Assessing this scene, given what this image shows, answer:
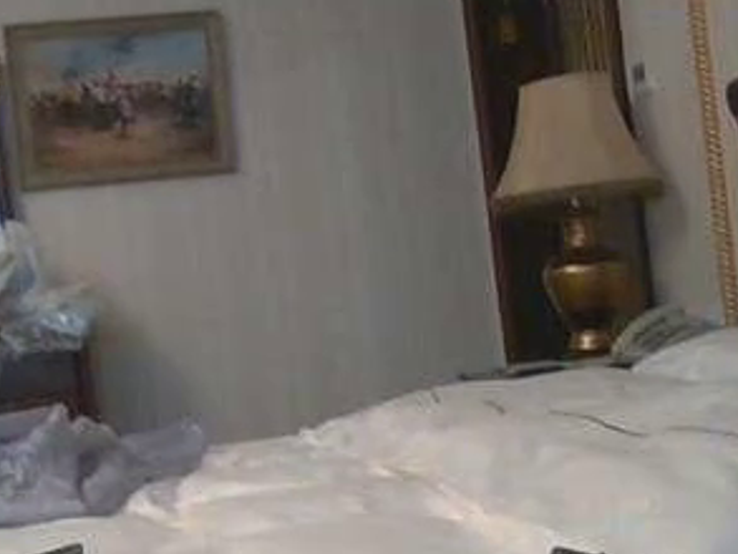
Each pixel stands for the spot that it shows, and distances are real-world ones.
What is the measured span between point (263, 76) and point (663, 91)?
1.678m

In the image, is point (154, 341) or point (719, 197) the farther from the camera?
point (154, 341)

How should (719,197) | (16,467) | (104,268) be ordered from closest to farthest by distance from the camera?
(16,467) → (719,197) → (104,268)

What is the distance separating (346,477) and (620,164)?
1.581m

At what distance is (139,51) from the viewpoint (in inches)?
146.05

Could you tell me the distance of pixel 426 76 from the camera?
155.68 inches

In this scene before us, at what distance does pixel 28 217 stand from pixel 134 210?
15.45 inches

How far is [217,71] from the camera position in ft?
12.369

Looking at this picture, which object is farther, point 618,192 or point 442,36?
point 442,36

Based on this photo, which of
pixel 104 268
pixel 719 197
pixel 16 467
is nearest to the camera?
pixel 16 467

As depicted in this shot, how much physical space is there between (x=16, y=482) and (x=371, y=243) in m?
2.762

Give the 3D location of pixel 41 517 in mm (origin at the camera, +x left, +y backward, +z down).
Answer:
(385, -1113, 283)

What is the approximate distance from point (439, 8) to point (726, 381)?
10.274 ft

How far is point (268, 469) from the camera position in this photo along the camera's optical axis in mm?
1372

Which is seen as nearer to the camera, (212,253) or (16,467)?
(16,467)

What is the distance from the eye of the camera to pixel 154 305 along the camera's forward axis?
12.040 feet

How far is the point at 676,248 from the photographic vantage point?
264.2 centimetres

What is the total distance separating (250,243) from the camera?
12.347 feet

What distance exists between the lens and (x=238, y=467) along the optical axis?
1429 mm

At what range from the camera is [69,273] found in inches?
142.00

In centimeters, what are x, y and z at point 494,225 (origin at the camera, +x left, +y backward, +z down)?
(-47.6, -389.6, -19.5)

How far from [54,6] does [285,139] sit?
3.276 ft

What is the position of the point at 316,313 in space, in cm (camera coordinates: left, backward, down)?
(21.0, -380.2, 14.3)
